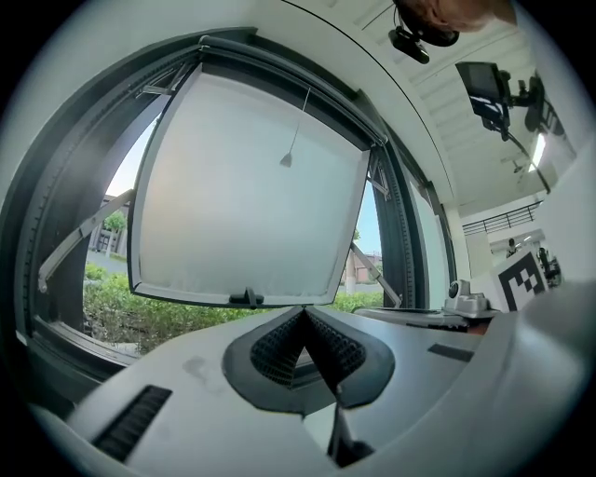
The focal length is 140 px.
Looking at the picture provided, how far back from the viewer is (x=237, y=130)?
373 millimetres

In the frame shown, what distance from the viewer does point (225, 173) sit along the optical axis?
0.386 meters

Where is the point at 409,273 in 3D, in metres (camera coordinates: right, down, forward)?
(0.343, 0.115, 0.376)

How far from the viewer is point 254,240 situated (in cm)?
46.0

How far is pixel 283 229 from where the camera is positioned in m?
0.505

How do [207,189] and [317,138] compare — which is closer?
[207,189]

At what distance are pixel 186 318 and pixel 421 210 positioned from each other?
2.150 meters

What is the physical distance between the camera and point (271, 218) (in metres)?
0.478

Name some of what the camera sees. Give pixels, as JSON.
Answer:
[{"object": "swung-out window pane", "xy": [247, 186]}]

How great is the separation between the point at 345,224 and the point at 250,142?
505mm

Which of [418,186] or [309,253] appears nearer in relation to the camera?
[309,253]

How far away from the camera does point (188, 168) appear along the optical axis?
1.077 feet

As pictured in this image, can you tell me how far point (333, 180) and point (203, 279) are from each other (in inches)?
24.65

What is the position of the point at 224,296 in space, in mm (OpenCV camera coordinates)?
(-259, 202, 422)

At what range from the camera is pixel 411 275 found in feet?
1.218

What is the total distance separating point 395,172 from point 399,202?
15.0 cm

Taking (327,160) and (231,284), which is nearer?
(231,284)

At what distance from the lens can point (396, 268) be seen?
0.428m
